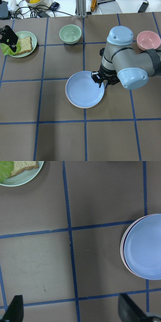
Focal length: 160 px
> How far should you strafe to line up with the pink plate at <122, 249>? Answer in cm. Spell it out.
Right by eighteen centimetres.
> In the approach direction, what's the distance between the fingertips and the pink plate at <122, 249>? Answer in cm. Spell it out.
Thirty-two centimetres.
